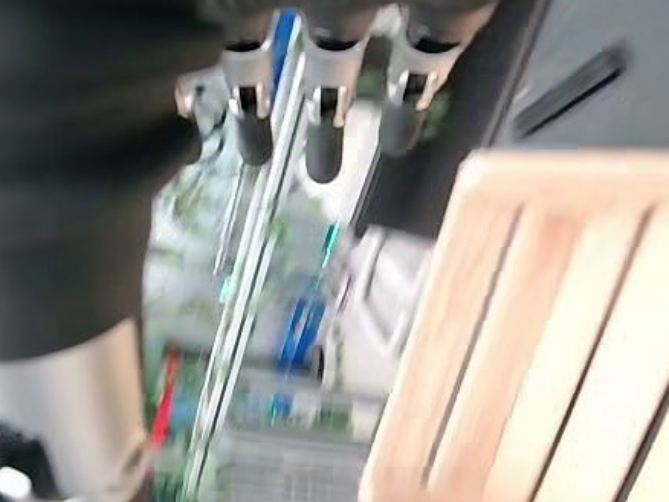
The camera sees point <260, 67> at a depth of 13.9 cm.
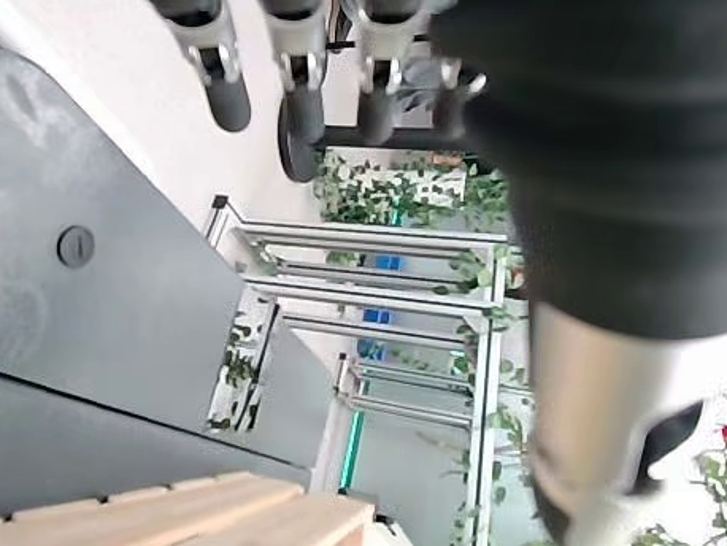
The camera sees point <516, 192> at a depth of 6.7 cm.
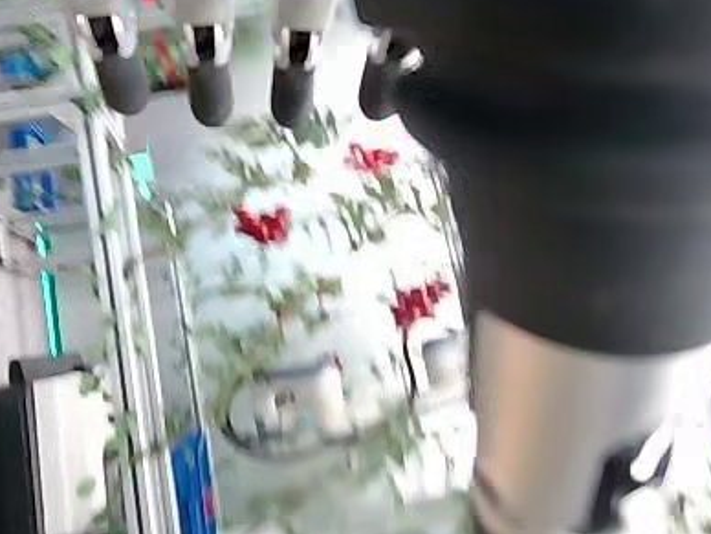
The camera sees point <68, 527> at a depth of 102.7 cm.
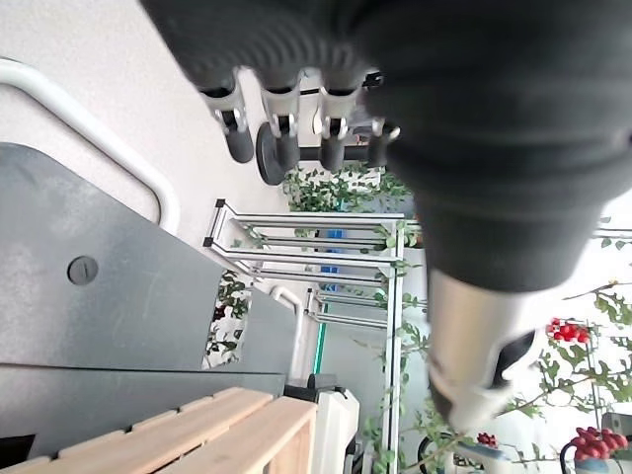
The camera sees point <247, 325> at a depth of 54.4 cm.
